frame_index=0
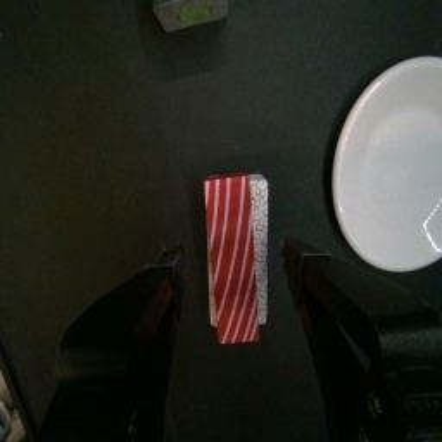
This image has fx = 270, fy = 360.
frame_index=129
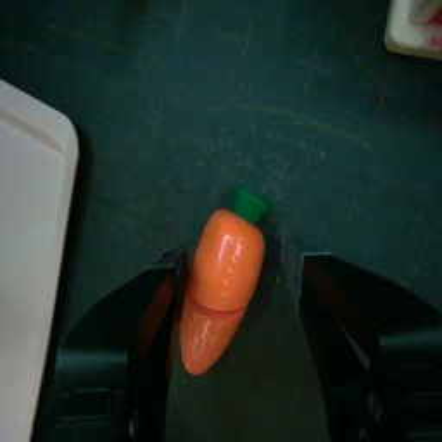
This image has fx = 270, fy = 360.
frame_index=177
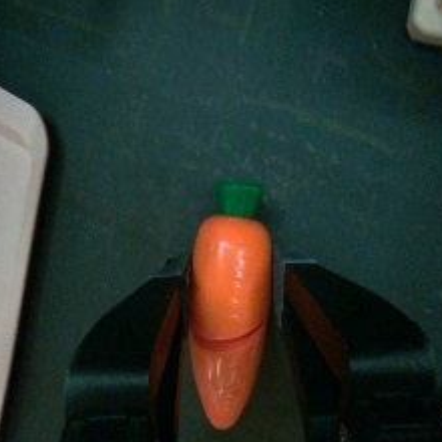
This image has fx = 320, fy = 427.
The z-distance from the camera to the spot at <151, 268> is 159 millimeters.
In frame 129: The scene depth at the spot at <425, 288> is 136 millimeters.
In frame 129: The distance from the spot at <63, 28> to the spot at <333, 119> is 167 millimeters.
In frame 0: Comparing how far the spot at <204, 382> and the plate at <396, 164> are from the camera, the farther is the spot at <204, 382>.
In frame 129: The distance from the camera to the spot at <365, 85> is 136 millimeters.
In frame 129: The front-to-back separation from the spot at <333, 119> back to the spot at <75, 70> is 27 millimeters.
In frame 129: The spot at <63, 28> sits 167 millimeters from the camera.
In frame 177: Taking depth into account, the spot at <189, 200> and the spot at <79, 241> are 63 millimeters apart.
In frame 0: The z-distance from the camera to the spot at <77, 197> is 209 millimeters.
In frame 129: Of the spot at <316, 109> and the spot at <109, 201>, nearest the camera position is the spot at <316, 109>.
